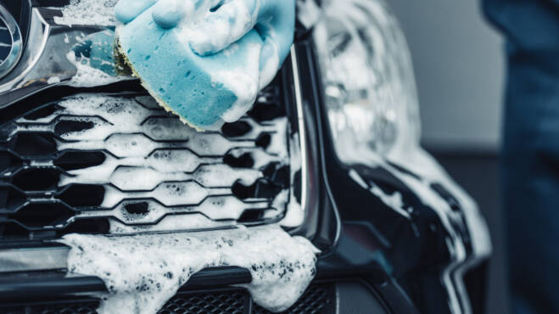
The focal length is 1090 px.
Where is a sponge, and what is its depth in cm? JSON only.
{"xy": [192, 72], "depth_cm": 97.1}
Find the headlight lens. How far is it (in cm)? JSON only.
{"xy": [362, 69], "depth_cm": 132.4}
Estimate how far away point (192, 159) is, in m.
1.059
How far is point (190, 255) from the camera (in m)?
0.990
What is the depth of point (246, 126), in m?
1.112
